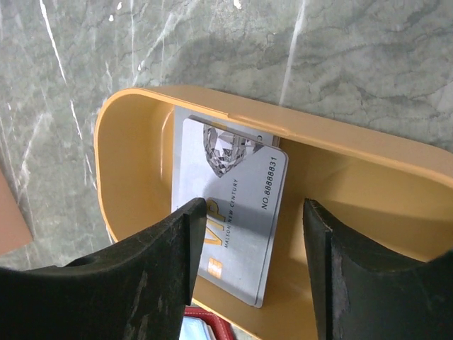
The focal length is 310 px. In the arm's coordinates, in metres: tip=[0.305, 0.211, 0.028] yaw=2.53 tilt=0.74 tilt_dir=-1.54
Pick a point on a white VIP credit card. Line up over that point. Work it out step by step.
White VIP credit card: at (233, 168)
Going straight down, the gripper lands at: (254, 207)
Offset right in the image ≈ -0.005 m
Offset up in the image ≈ 0.022 m
Image right, in the arm's axes = (cos(yaw), sin(yaw)) = (cos(2.53), sin(2.53)) = (-0.819, 0.574)
Image up, in the arm's axes = (-sin(yaw), cos(yaw)) = (-0.574, -0.819)
Move = offset right · image right + offset up · image up = -0.005 · (-0.819, 0.574) + 0.022 · (-0.574, -0.819) = (-0.009, -0.021) m
New position = tip + move = (0.305, 0.211) + (-0.009, -0.021) = (0.296, 0.190) m
Distance to move = √((-0.009)² + (-0.021)²) = 0.023 m
Lined up before the move (within 0.02 m)? 0.023 ≥ 0.02, so no
